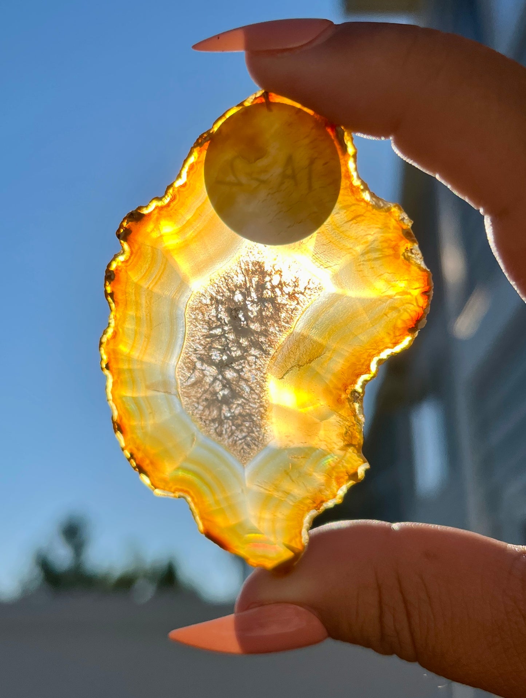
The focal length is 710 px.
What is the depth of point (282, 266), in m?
0.099
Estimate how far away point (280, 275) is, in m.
0.099
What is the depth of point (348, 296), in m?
0.101
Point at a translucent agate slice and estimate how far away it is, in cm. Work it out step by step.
Pixel: (257, 326)
Edges: (226, 546), (289, 102)
Apparent size = √((289 - 226)² + (546 - 102)²) = 448 px
Actual size ≈ 6.3 cm
Distance from the camera = focal length × actual size / apparent size = 710 × 6.3 / 448 = 10.0 cm
